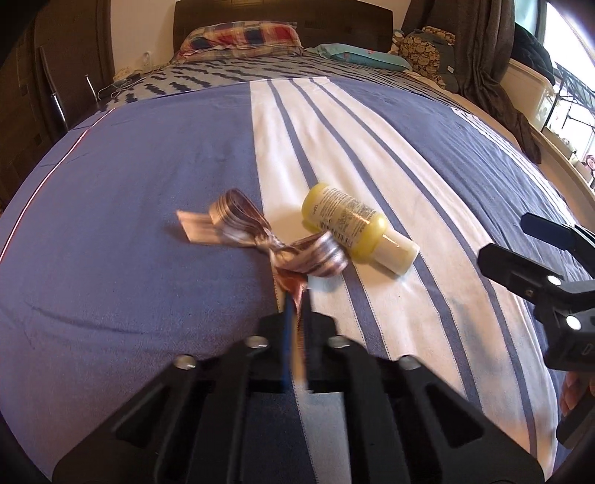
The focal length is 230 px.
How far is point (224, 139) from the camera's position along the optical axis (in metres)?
0.237

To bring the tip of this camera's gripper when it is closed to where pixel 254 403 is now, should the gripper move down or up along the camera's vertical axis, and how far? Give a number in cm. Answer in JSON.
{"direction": "down", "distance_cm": 4.1}

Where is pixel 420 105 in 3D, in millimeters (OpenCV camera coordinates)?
(313, -346, 451)

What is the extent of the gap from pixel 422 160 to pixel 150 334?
306 millimetres

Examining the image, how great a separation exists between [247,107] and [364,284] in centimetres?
31.8

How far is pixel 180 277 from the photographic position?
0.409 feet

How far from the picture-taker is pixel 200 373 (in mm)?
63

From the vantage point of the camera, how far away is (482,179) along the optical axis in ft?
0.759

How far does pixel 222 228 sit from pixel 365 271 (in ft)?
0.301

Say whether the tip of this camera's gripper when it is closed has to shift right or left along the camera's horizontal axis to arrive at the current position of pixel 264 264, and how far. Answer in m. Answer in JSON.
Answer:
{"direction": "left", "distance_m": 0.020}

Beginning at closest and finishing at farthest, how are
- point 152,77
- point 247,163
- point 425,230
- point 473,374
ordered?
point 473,374 < point 425,230 < point 247,163 < point 152,77

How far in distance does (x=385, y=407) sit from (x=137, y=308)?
0.440ft

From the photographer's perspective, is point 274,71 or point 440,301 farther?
point 274,71

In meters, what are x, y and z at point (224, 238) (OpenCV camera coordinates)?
(-0.047, -0.001, 0.143)

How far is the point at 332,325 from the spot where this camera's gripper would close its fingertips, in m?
0.039

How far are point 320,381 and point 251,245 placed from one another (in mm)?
96

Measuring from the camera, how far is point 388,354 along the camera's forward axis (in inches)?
4.11

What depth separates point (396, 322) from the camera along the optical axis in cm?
11.6

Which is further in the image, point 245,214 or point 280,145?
point 280,145

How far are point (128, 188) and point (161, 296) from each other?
0.134 meters

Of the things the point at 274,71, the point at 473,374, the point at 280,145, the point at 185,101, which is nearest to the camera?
the point at 473,374

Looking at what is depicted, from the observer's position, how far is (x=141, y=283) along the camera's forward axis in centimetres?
11.8

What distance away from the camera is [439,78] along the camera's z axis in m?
0.904

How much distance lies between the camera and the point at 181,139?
23.7 centimetres

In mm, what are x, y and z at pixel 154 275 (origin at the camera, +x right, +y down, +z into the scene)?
(-91, 22, 123)

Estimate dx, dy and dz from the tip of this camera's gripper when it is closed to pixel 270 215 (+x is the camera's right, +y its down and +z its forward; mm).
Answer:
(-19, -53, 35)

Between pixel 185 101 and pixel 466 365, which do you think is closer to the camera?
pixel 466 365
